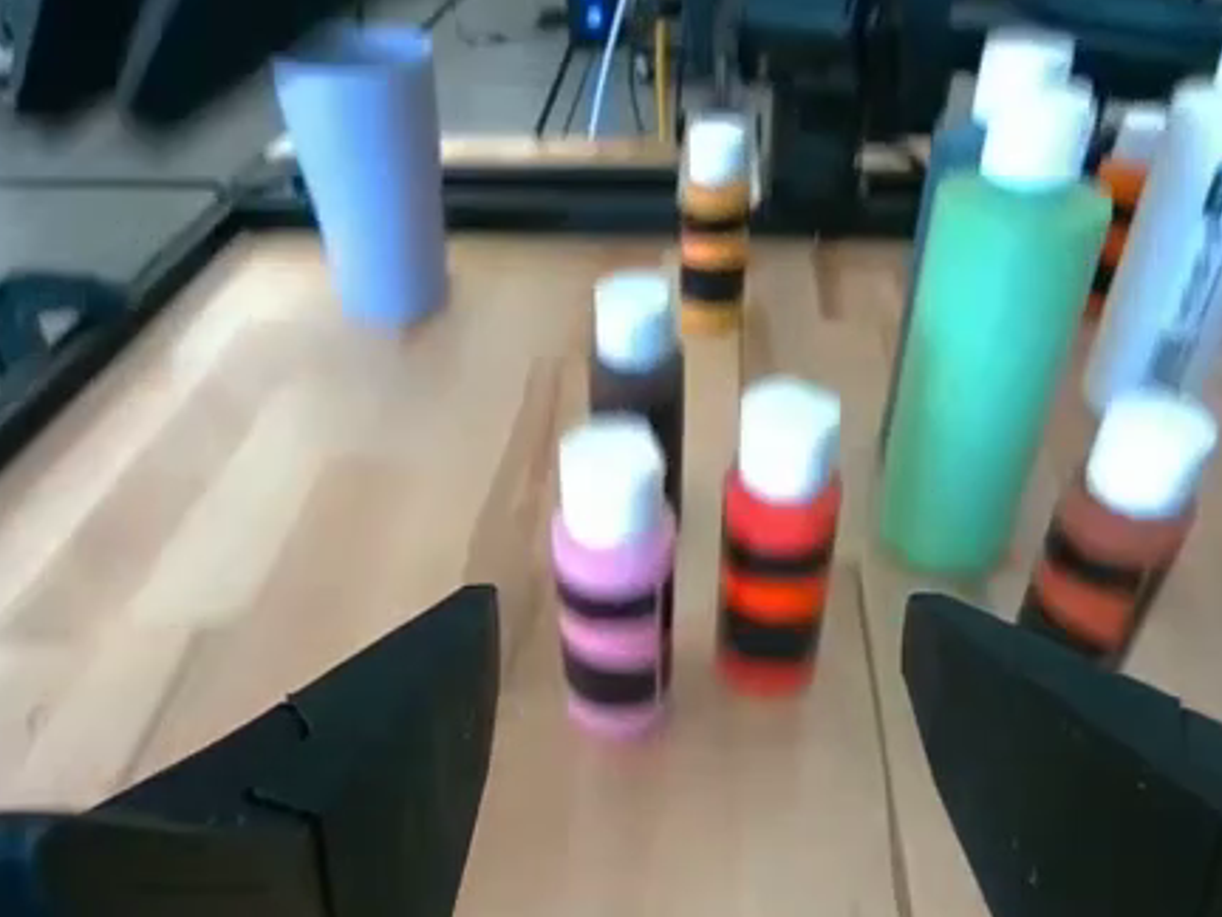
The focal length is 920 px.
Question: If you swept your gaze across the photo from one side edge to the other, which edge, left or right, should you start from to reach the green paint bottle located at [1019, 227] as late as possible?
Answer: Left.

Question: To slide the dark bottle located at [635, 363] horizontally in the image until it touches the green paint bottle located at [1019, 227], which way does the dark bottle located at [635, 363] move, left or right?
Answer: Right.

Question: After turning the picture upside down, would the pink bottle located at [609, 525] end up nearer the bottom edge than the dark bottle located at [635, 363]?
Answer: No.

